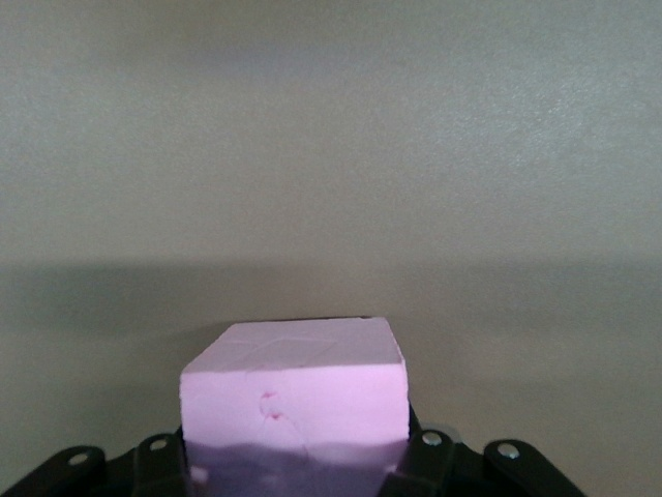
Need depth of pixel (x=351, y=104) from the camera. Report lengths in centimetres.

About 17.0cm.

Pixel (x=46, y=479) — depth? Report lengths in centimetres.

About 9.5cm.

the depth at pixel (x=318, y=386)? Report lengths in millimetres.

About 106mm.

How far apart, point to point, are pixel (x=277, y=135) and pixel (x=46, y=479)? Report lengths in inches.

About 5.4in.

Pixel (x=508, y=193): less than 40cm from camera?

Yep.

